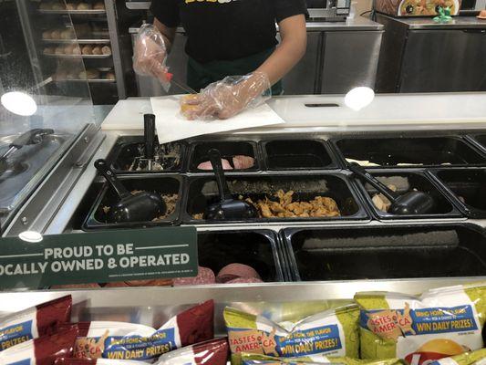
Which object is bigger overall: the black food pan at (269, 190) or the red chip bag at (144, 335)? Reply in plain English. That's the black food pan.
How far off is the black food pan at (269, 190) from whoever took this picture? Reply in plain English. The depth is 1.148 metres.
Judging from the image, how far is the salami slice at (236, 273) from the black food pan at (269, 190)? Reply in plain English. I'd say 0.258 metres.
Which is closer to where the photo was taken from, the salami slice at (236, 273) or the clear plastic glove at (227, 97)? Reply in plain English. The salami slice is in front.
